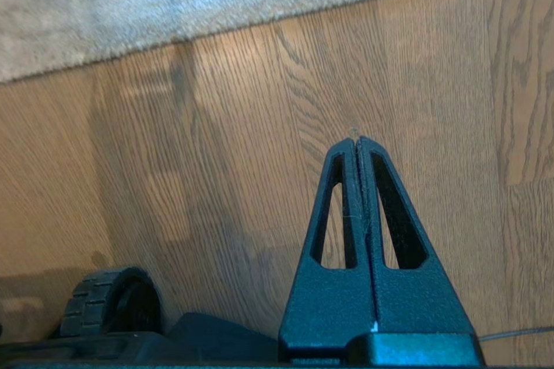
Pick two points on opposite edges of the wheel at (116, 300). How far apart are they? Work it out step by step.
Real span ≈ 12.1 cm
Opposite edges: (67, 303), (158, 299)
Span in pixels = √((158 - 67)² + (303 - 299)²) = 91 px
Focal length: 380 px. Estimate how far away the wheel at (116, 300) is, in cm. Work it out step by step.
Depth = focal length × real span / span in pixels = 380 × 12.1 / 91 = 50.5 cm
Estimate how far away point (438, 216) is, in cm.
51.6
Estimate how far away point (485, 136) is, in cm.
48.1
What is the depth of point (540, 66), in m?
0.46
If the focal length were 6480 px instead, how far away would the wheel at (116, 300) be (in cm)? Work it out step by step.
Depth = focal length × real span / span in pixels = 6480 × 12.1 / 91 = 861.6 cm
